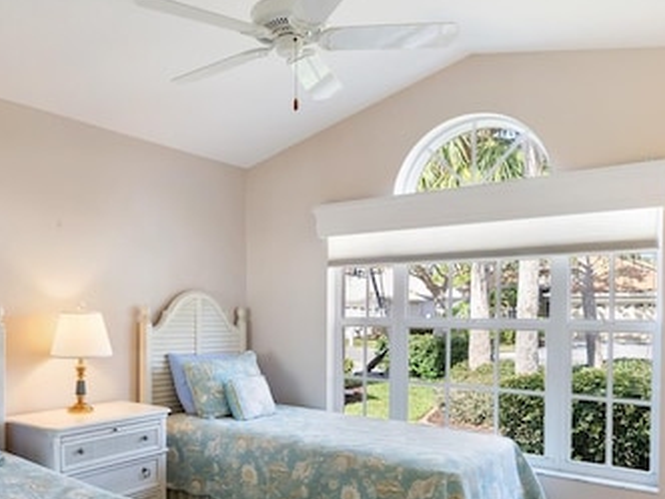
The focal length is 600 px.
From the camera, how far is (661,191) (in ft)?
10.5

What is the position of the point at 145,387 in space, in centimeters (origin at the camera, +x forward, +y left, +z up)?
(352, 117, -86)

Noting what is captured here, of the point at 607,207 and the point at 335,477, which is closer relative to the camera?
the point at 335,477

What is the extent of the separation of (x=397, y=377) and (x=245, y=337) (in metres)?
1.14

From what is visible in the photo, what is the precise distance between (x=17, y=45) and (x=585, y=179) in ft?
9.32

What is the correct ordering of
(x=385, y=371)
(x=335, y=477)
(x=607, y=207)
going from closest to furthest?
1. (x=335, y=477)
2. (x=607, y=207)
3. (x=385, y=371)

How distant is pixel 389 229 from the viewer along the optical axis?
3.89 metres

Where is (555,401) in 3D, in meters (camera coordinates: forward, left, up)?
(3.52, -1.21, -0.86)

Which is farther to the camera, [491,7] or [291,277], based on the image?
[291,277]

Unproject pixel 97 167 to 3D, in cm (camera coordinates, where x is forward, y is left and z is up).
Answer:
(343, 140, 49)

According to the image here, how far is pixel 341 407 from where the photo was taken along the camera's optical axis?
13.6ft

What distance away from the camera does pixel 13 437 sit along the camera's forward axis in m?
2.68

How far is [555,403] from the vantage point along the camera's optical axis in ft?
11.6

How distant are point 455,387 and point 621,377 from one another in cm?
86

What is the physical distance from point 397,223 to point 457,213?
365 millimetres

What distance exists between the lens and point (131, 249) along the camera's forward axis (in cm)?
360

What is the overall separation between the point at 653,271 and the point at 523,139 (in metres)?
1.00

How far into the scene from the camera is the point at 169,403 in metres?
3.68

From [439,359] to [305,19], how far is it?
8.02 feet

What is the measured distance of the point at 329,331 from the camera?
13.6ft

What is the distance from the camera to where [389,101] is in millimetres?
4057

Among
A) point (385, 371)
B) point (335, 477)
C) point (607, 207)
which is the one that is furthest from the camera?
point (385, 371)

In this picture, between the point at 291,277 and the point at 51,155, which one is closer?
the point at 51,155
